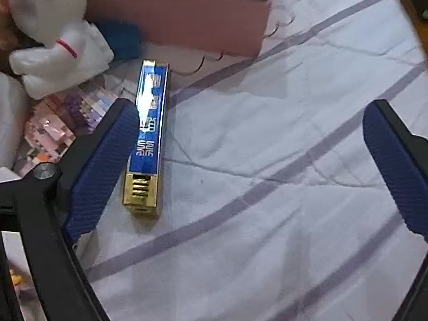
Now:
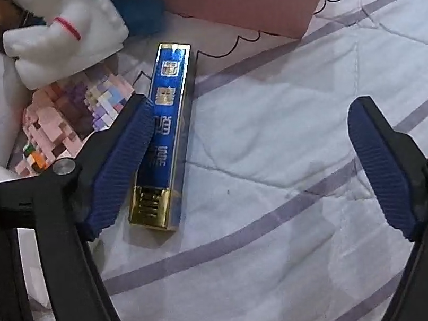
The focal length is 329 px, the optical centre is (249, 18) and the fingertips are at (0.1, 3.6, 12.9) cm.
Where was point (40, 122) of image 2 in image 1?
[44, 127]
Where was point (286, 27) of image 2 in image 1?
[243, 48]
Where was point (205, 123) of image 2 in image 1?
[179, 127]
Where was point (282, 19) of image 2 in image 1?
[239, 41]
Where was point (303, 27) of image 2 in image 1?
[257, 47]
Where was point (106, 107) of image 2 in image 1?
[99, 112]
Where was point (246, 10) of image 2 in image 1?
[209, 35]
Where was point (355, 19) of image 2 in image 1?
[304, 38]
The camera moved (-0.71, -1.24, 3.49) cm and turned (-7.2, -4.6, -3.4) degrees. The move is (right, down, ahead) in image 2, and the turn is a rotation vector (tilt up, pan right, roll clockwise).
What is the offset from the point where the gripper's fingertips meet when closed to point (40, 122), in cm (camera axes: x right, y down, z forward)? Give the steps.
Match in image 1: (44, 127)
Lens distortion: noticeable, but triangulation still works here
With the camera's turn undone = (44, 127) rotated by (7.2, 4.6, 3.4) degrees = (80, 68)
Parallax in y = 68 - 122 = -54 px
Pixels from centre = 68 - 18 = 50 px
Depth = (focal length * move down - pixels from centre * move ahead) / parallax = (329 * (-1.24) - 50 * 3.49) / (-54) = (-407.96 - 174.5) / (-54) = -582.46 / (-54) = 10.8 cm
Right of the camera ~ -8.5 cm
Down from the camera ~ 4.2 cm
From the fingertips = (right, down, depth) - fingertips = (-8.5, 4.2, 10.8) - (0.1, 3.6, 12.9) = (-8.6, 0.6, -2.1) cm
Between the fingers? no
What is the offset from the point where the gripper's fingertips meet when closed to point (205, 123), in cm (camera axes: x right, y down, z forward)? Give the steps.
Match in image 1: (179, 127)
Lens distortion: small
With the camera's turn undone = (179, 127) rotated by (7.2, 4.6, 3.4) degrees = (203, 78)
Parallax in y = 78 - 123 = -45 px
Pixels from centre = 78 - 18 = 60 px
Depth = (focal length * move down - pixels from centre * move ahead) / parallax = (329 * (-1.24) - 60 * 3.49) / (-45) = (-407.96 - 209.4) / (-45) = -617.36 / (-45) = 13.7 cm
Right of the camera ~ -1.9 cm
Down from the camera ~ 4.6 cm
From the fingertips = (right, down, depth) - fingertips = (-1.9, 4.6, 13.7) - (0.1, 3.6, 12.9) = (-2.0, 1.0, 0.8) cm
Between the fingers? maybe
